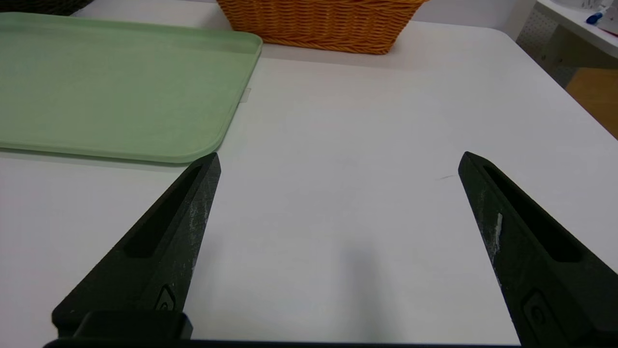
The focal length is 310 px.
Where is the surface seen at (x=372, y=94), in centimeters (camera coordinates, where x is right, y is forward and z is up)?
(7.0, 36.2, 9.5)

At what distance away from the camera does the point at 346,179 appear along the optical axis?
26.0 cm

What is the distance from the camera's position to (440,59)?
0.442 meters

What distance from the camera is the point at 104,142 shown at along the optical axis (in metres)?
0.271

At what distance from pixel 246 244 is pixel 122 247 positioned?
139 millimetres

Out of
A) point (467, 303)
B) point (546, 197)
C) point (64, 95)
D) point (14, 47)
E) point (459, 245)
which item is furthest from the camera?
point (14, 47)

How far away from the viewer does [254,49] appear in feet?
1.389

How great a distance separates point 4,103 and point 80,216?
184 mm

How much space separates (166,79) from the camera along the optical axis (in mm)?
351

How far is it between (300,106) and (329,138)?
0.201 ft

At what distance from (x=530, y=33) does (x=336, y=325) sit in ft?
3.058

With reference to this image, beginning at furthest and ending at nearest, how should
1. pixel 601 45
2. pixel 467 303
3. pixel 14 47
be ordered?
pixel 601 45 → pixel 14 47 → pixel 467 303

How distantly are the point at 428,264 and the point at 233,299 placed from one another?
127 millimetres

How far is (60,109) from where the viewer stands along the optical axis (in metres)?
0.299

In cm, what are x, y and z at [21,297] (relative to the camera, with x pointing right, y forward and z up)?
(-16.5, 17.7, -6.9)

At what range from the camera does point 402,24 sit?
0.396 m

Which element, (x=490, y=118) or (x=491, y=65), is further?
(x=491, y=65)

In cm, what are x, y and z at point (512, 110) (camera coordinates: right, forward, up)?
(22.9, 35.5, 7.4)

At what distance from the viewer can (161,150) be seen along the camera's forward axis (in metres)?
0.269

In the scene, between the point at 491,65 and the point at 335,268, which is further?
the point at 491,65

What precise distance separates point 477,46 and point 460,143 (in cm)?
27.3

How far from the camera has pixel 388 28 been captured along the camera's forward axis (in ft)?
1.316

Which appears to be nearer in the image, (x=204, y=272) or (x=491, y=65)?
(x=204, y=272)
